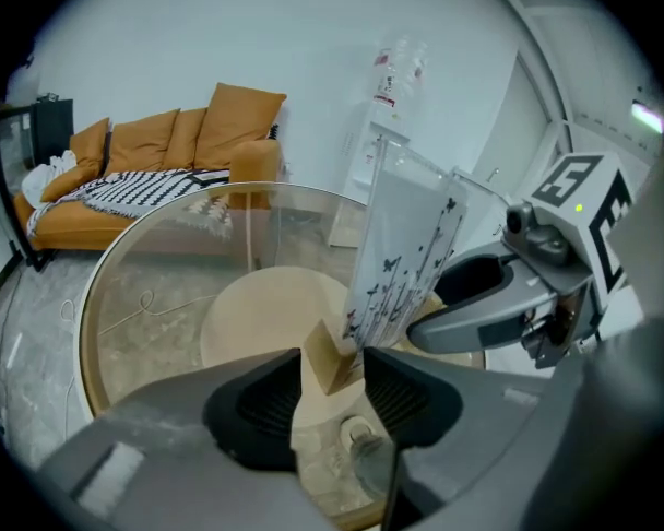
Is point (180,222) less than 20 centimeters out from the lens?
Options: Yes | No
No
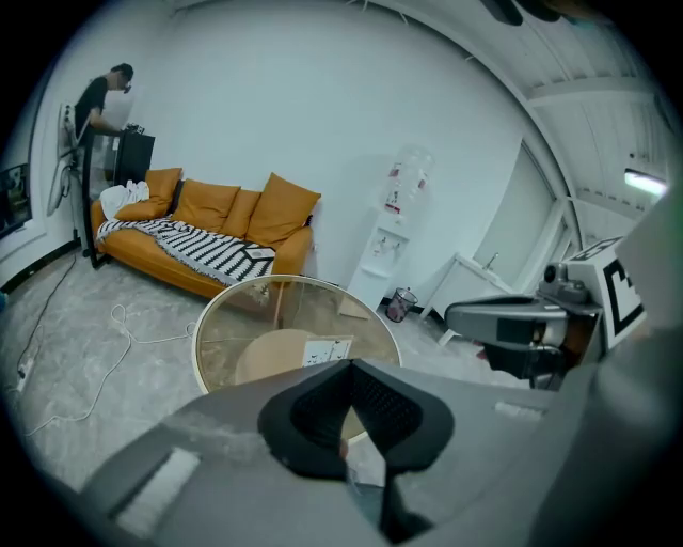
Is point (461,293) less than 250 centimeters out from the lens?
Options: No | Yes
Yes
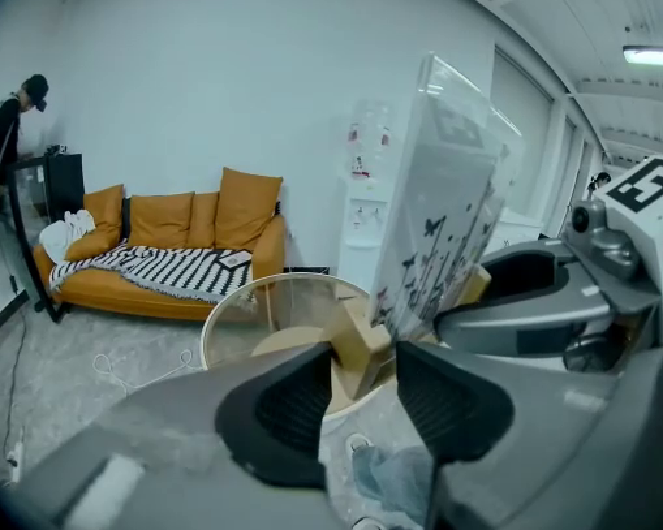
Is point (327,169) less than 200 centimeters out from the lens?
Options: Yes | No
Yes
